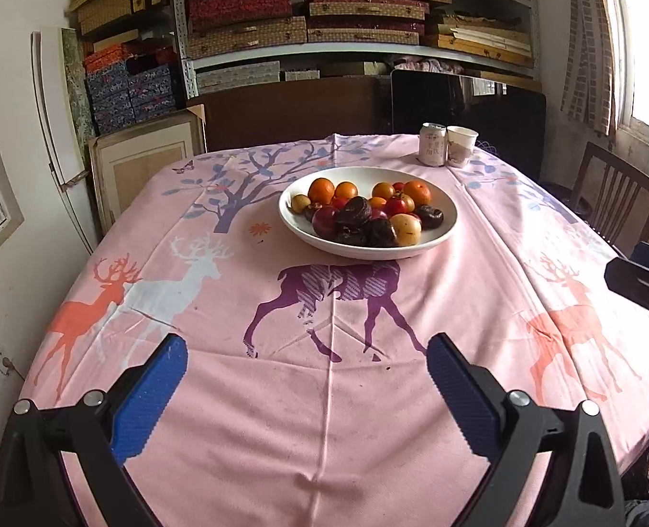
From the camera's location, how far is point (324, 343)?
0.871 feet

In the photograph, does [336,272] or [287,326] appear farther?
[336,272]

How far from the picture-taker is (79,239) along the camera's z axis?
109.1 cm

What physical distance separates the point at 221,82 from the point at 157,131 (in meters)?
0.38

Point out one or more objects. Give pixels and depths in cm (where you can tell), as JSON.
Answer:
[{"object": "pink tablecloth", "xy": [311, 443], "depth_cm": 18.9}, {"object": "can", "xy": [433, 145], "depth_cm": 57.4}, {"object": "white bowl", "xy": [447, 223]}, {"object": "paper cup", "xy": [462, 146], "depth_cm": 56.1}]

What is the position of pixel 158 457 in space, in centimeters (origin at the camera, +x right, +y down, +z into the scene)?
(-12.6, 15.4, 16.5)

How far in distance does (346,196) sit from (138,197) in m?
0.46

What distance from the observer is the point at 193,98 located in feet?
3.64

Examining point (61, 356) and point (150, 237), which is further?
point (150, 237)

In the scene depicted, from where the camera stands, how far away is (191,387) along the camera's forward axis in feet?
0.73

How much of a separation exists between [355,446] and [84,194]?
1645 mm

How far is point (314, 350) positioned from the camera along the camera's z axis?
0.851 ft

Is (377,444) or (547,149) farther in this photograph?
(547,149)

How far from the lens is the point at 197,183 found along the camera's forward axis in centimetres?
57.5

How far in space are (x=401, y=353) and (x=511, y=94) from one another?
1.56 meters

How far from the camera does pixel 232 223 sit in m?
0.44

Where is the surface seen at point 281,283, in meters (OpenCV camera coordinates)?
(-0.048, 0.023, 0.330)

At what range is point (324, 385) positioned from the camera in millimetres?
230
